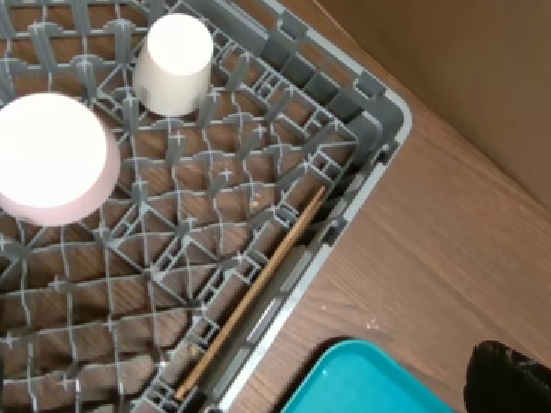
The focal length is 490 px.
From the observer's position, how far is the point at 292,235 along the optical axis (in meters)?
0.503

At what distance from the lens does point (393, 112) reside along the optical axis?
1.597ft

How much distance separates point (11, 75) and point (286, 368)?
40.8cm

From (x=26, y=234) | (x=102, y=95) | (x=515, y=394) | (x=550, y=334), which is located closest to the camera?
(x=515, y=394)

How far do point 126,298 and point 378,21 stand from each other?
41.0 cm

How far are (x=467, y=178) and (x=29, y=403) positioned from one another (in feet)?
1.747

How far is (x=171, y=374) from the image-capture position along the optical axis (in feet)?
1.492

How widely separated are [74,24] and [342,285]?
40.1 centimetres

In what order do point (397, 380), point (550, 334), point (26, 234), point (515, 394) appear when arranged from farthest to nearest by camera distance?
point (550, 334), point (397, 380), point (26, 234), point (515, 394)

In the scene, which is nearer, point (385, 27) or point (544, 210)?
point (385, 27)

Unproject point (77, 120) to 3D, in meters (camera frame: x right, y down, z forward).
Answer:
(-0.167, -0.072, 0.395)

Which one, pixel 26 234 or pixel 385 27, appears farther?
pixel 385 27

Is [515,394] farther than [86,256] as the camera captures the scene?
No

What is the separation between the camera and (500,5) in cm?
44.8

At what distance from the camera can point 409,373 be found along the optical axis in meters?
0.540

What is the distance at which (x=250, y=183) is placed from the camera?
510 millimetres

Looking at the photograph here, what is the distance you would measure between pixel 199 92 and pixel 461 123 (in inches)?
13.02

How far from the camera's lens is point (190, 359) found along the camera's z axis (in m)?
0.464

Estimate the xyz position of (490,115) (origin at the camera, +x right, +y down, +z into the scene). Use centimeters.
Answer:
(24.0, -10.3, 56.4)

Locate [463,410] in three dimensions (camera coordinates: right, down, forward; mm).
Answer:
(201, 220, 549)

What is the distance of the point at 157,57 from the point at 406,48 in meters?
0.302

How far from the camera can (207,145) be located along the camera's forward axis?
507 millimetres

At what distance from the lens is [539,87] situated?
0.493 metres
